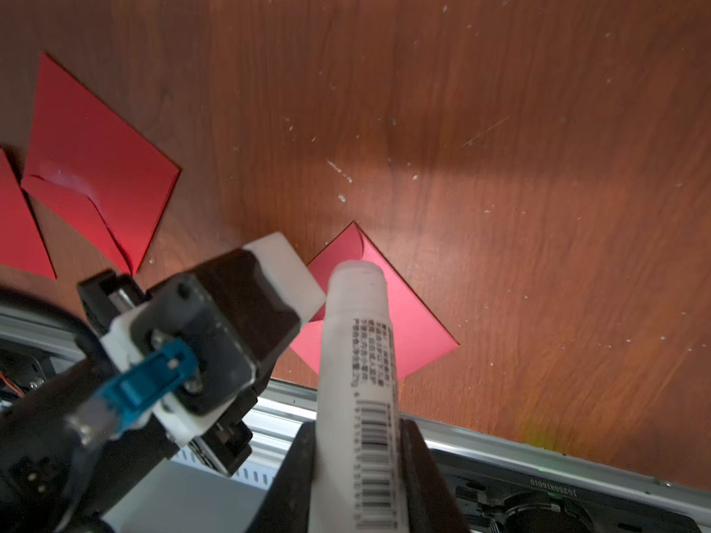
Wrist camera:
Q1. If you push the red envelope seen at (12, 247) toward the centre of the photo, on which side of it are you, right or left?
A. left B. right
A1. A. left

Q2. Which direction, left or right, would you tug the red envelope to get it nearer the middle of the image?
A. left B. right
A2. B. right

